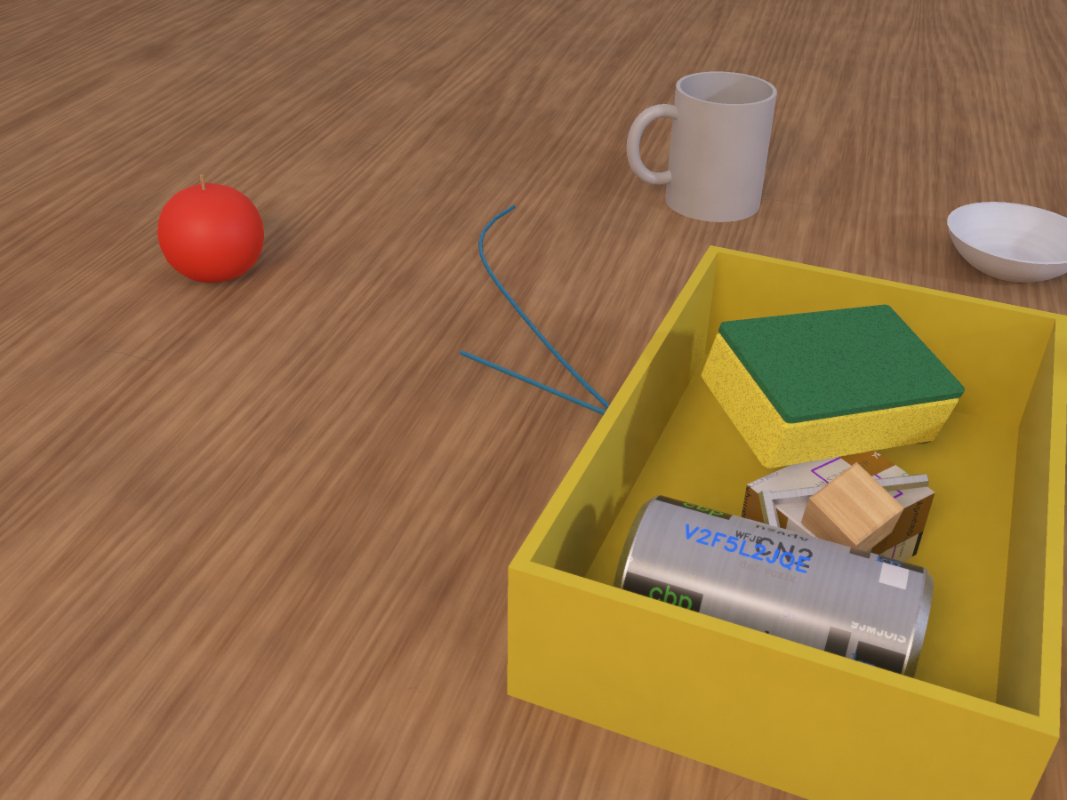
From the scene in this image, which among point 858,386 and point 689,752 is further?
point 858,386

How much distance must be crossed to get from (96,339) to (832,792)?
0.516 meters

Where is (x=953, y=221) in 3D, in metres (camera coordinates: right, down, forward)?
(0.309, -0.131, 0.794)

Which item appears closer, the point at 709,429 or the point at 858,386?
the point at 858,386

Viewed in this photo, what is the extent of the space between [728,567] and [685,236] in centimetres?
43.5

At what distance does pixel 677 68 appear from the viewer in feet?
3.760

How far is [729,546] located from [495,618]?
0.121m

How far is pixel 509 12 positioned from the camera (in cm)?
130.7

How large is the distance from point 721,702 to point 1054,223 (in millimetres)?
554

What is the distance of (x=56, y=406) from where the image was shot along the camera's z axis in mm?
628

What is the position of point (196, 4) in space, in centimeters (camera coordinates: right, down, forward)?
(-40.9, -48.2, 131.4)

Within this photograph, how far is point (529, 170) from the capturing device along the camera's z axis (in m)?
0.920

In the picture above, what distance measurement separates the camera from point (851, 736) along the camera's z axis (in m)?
0.396

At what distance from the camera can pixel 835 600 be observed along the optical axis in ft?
1.385

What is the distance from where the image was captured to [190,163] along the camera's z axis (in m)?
0.920

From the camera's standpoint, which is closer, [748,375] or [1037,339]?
[748,375]

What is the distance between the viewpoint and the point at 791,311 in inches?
25.28
